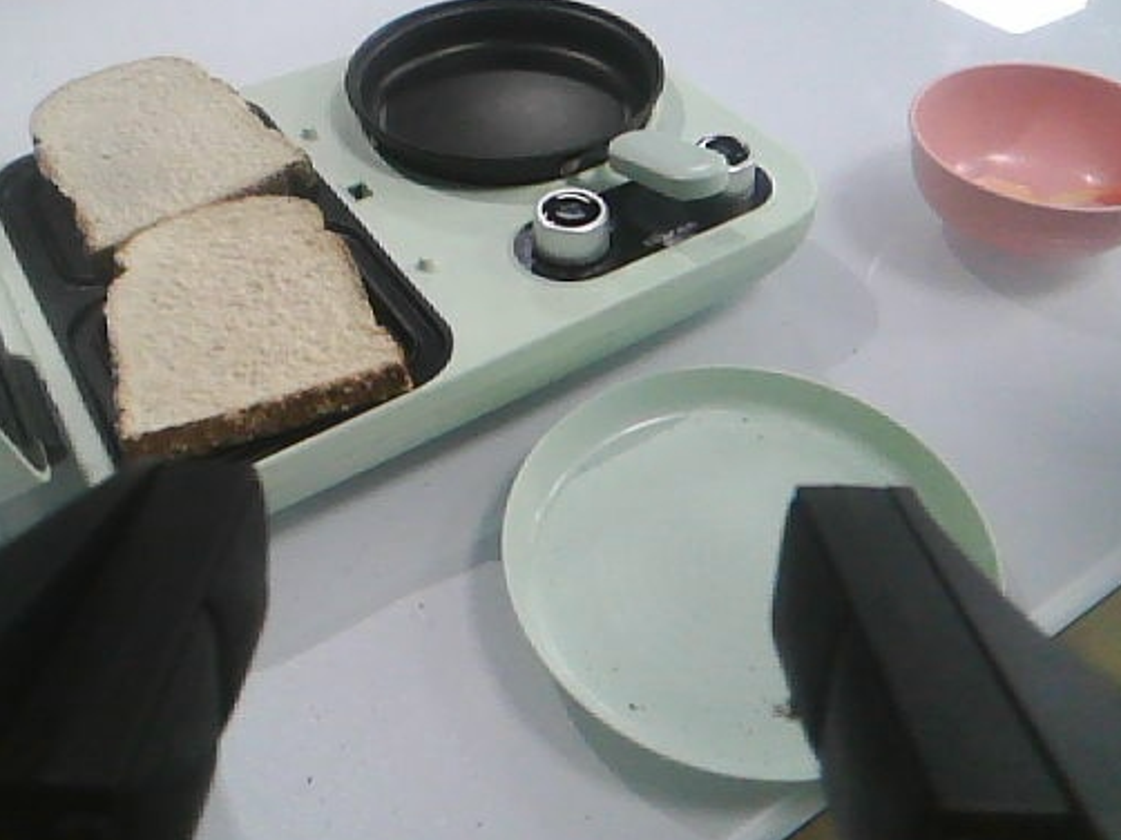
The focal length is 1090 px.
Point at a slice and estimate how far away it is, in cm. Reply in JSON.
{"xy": [246, 333], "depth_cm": 43.7}
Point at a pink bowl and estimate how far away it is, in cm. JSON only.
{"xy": [1039, 157], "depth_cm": 60.1}
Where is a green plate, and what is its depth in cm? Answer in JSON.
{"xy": [644, 526], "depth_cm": 44.3}
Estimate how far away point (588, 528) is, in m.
0.442
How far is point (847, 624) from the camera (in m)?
0.092
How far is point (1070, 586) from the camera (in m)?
0.426
